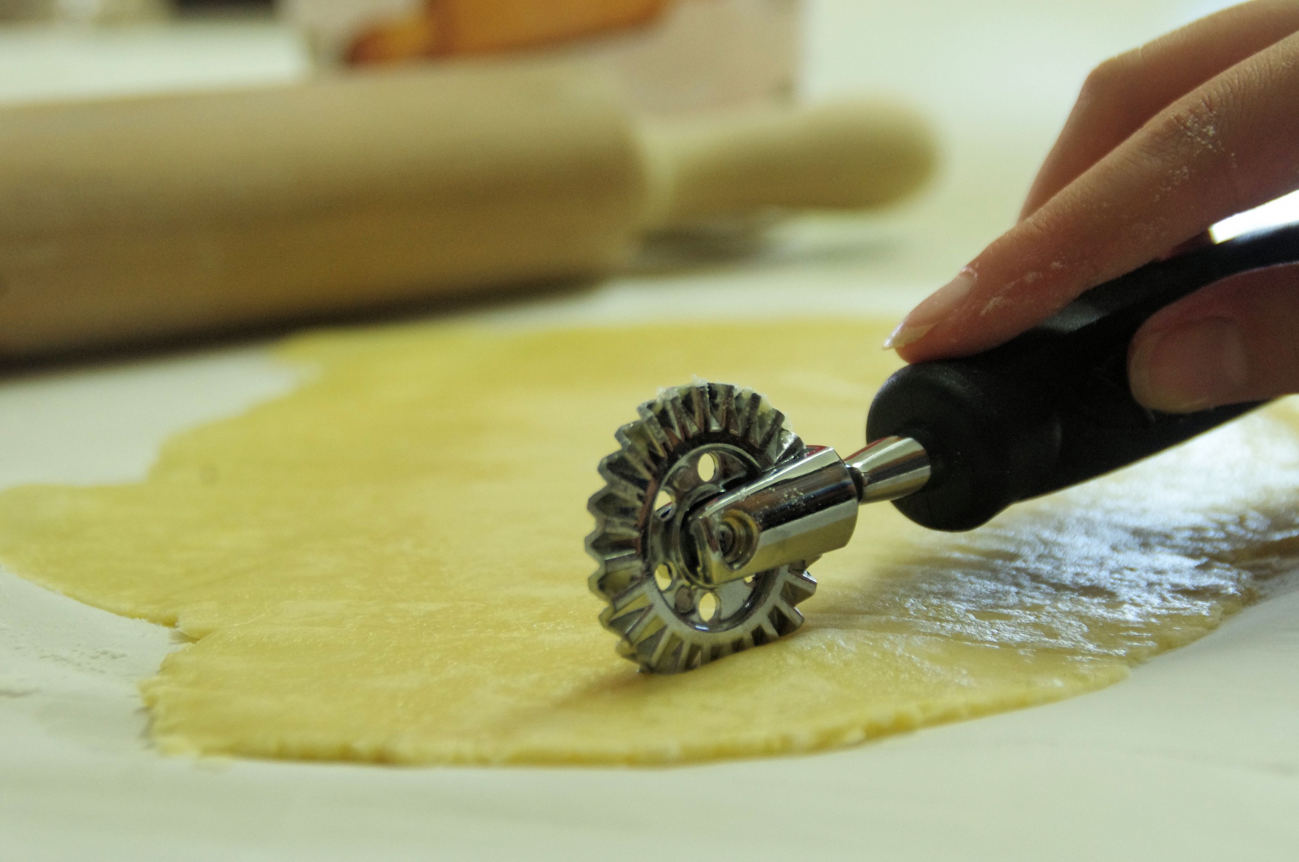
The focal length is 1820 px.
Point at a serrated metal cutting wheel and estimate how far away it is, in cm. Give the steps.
Location: (656, 513)
Edge pixels: (677, 671), (700, 380)
Size in pixels = sqrt((700 - 677)**2 + (671 - 380)**2) = 292 px
Actual size ~ 3.5 cm
Distance = focal length * actual size / size in pixels = 1820 * 3.5 / 292 = 21.8 cm
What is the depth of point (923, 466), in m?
0.233
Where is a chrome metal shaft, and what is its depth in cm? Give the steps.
Location: (798, 508)
Edge pixels: (686, 572), (925, 453)
Size in pixels = sqrt((925 - 686)**2 + (572 - 453)**2) = 267 px
Actual size ~ 3.2 cm
Distance = focal length * actual size / size in pixels = 1820 * 3.2 / 267 = 21.8 cm
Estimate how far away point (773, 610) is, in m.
0.230
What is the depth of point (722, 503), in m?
0.214
